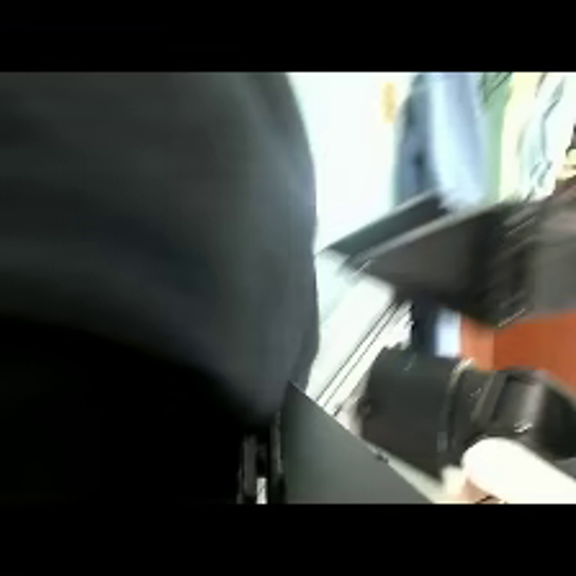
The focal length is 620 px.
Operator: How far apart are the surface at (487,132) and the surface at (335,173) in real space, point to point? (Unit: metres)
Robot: 0.364 m
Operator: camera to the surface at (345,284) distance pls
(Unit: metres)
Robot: 0.502 m
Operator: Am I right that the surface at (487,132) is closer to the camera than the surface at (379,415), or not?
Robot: nope
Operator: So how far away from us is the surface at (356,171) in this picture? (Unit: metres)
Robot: 0.499 m
